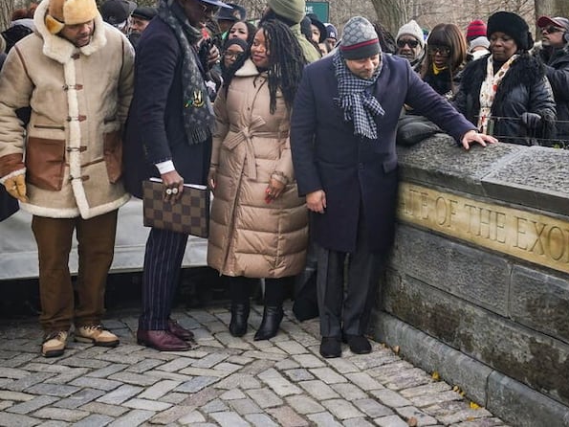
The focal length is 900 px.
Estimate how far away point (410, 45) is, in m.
6.746
